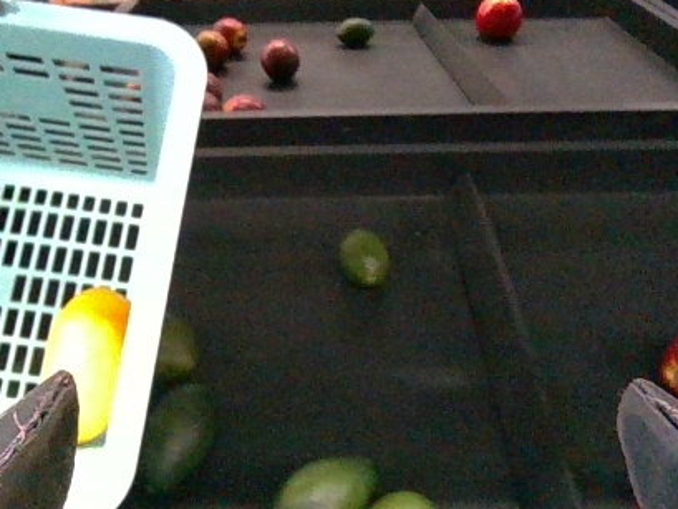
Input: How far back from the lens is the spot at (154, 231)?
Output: 35.2 cm
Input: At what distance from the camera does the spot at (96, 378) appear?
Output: 46.4 cm
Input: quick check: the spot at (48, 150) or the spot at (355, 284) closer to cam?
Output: The spot at (48, 150)
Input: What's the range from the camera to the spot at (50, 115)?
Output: 46.8 cm
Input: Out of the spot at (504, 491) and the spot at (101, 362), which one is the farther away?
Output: The spot at (504, 491)
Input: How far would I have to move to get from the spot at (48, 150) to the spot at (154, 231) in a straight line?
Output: 22.4 cm
